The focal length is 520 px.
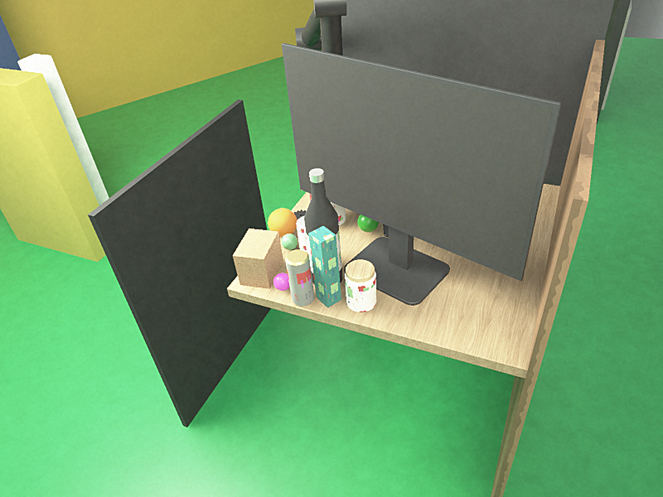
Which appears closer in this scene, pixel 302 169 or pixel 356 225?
pixel 302 169

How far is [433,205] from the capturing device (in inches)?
42.53

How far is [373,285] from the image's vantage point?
3.727 feet

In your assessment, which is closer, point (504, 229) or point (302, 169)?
point (504, 229)

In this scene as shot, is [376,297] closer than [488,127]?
No

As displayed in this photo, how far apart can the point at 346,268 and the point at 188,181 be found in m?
0.72

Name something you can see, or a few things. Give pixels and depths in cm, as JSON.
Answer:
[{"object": "box", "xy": [258, 258], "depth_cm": 120.2}, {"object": "ball", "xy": [289, 242], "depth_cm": 134.1}, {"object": "jar", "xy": [360, 286], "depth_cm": 111.9}]

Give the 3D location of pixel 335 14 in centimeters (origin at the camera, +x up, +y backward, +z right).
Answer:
(56.2, -124.5, 0.9)

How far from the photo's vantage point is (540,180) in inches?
35.03

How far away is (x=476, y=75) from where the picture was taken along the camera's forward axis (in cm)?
145.6

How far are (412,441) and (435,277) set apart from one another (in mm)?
819

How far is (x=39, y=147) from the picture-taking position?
228.7cm

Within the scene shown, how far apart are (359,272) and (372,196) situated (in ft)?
0.61

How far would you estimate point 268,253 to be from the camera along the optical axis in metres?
1.23

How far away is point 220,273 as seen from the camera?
189.4 cm

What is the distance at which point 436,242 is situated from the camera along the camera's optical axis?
113.2 centimetres

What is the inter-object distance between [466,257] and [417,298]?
0.16 metres

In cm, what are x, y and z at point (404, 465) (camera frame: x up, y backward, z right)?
(-72.2, -172.9, 24.4)
